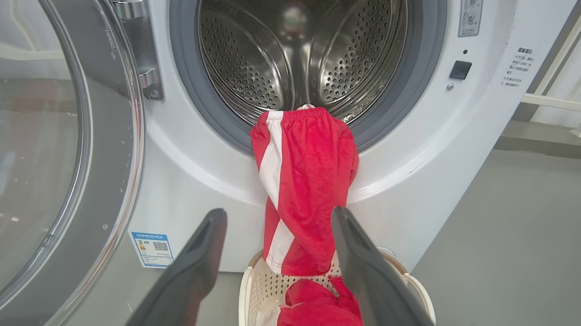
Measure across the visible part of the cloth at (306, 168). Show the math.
Physical span ≈ 26.4 cm
Edge pixels: (300, 109), (318, 274)
Span in pixels = √((318 − 300)² + (274 − 109)²) = 166 px
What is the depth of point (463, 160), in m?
0.40
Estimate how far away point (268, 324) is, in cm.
50.2
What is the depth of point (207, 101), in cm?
36.8
